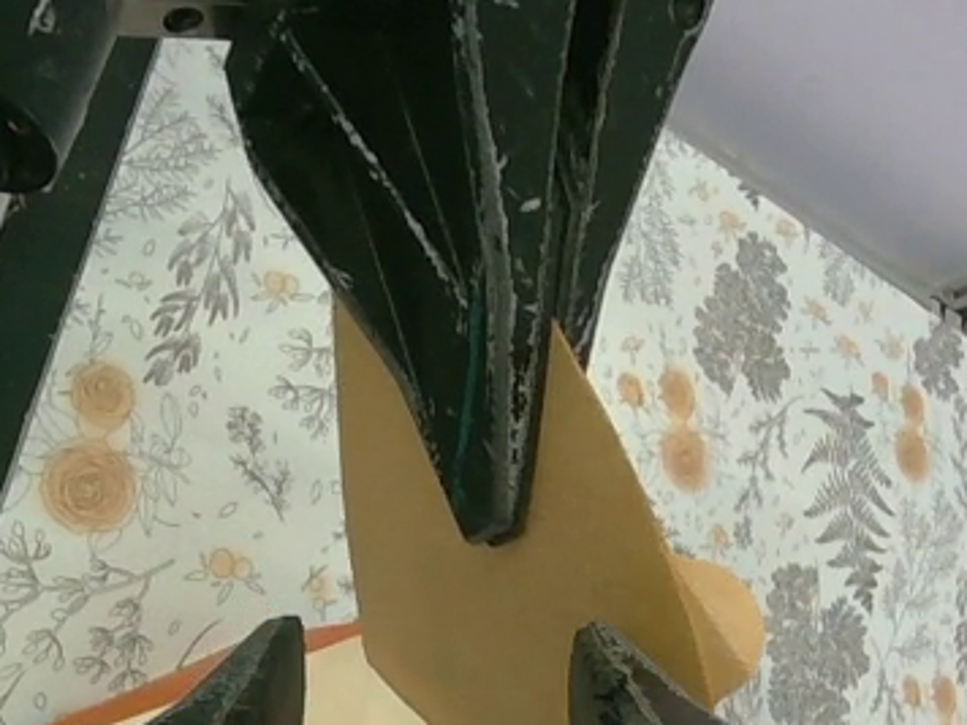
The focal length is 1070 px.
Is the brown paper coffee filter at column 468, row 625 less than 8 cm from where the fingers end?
Yes
